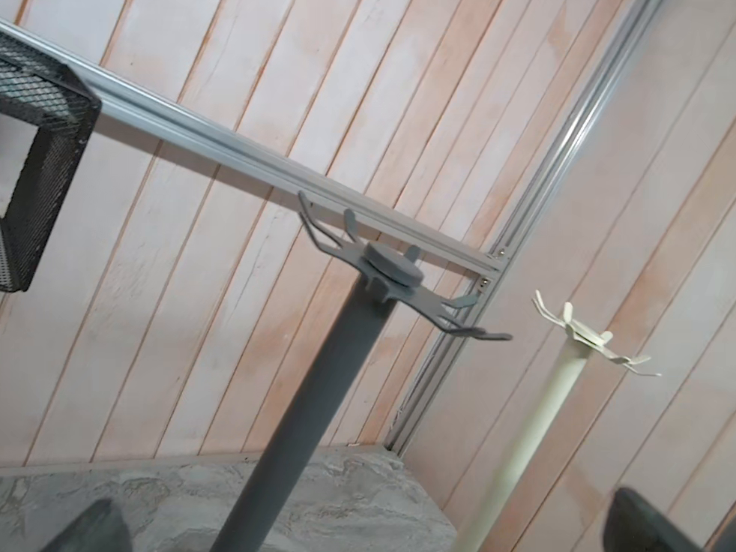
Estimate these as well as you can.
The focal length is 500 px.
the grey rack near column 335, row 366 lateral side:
left
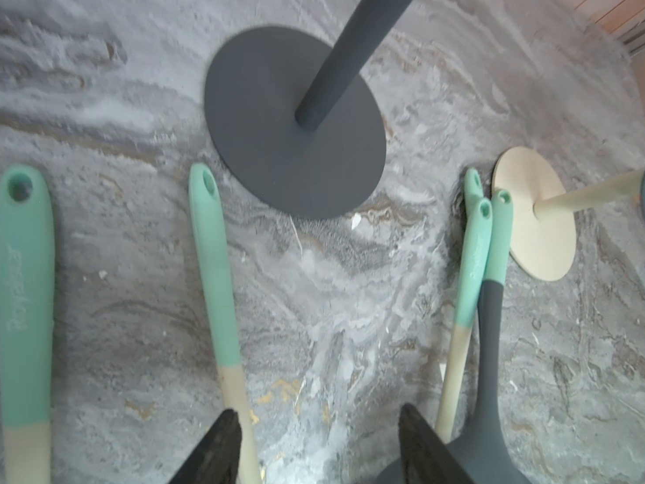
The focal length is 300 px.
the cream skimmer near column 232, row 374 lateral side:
left
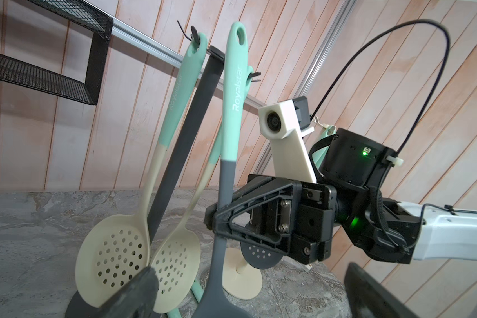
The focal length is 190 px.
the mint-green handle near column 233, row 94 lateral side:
left
